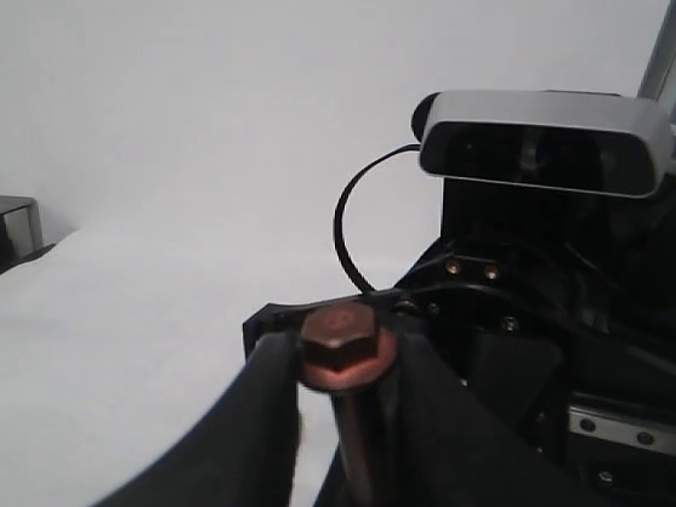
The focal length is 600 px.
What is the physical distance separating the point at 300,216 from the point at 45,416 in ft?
1.296

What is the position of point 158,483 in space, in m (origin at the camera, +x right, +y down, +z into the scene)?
(-0.020, 0.026, 0.071)

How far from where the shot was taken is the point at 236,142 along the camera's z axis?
0.761m

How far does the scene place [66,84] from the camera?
0.778 meters

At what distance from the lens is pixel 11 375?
519mm

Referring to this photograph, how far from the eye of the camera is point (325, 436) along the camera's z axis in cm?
43.8

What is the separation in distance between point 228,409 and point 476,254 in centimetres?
13.9

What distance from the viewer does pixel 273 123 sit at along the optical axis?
0.742m

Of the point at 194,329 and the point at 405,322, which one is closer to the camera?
the point at 405,322

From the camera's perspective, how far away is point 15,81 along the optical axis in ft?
2.591

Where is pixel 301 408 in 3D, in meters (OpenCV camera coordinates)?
(-0.028, 0.119, 0.471)

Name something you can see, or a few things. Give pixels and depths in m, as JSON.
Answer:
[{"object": "copper bolt", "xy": [341, 352], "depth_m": 0.108}]

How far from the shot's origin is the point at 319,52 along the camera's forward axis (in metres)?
0.701

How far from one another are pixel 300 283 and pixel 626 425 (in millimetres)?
539

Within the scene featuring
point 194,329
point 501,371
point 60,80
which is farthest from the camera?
point 60,80

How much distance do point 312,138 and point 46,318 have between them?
35.7 centimetres

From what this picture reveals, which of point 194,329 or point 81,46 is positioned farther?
point 81,46

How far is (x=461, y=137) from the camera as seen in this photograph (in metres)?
0.193
